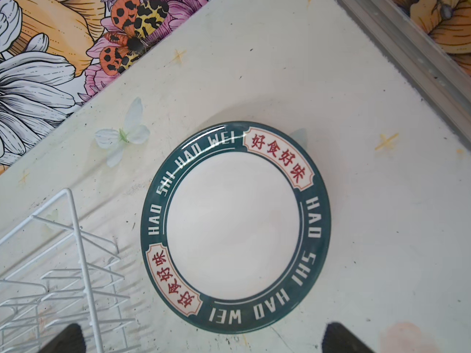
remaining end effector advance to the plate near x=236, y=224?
approx. 164 millimeters

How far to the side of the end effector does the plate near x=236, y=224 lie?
right 38 millimeters

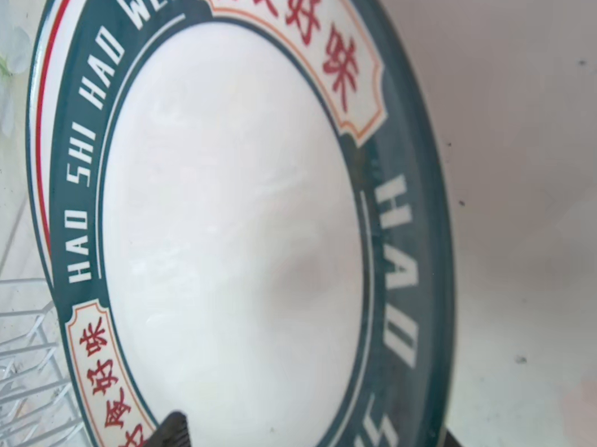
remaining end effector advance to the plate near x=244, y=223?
approx. 60 millimeters

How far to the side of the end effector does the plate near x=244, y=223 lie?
left 18 millimeters

